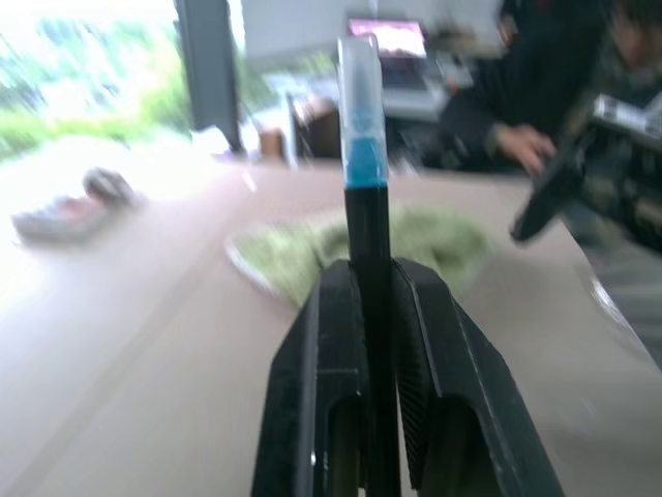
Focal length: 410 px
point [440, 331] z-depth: 0.066 m
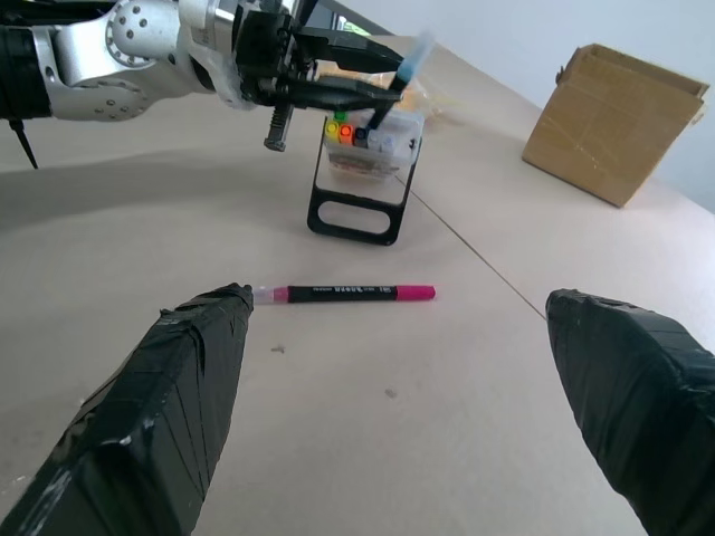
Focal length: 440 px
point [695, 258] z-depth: 0.464 m
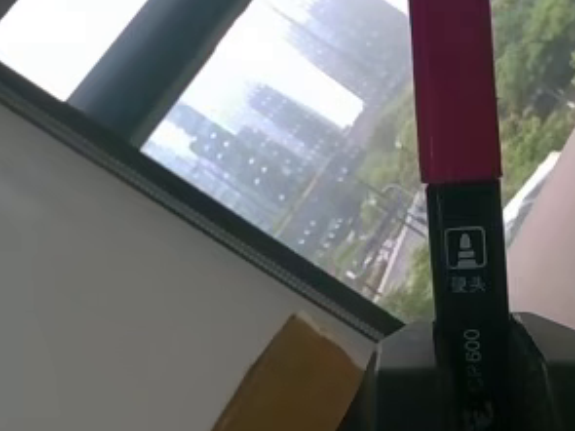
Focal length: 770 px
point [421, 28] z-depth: 0.093 m
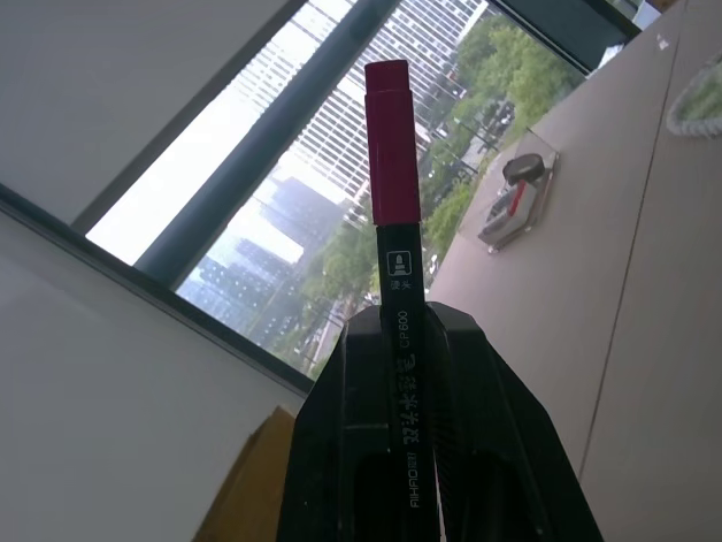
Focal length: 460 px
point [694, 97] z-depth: 0.345 m
